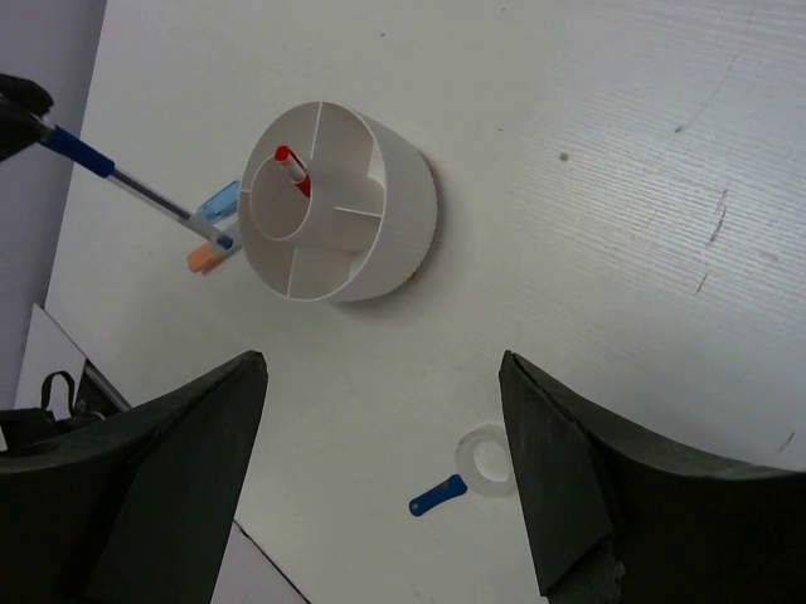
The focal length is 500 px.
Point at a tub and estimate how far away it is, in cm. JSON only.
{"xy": [406, 227], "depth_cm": 35.1}
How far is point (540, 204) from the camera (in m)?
0.365
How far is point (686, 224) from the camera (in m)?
0.314
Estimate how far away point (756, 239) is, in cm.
29.4
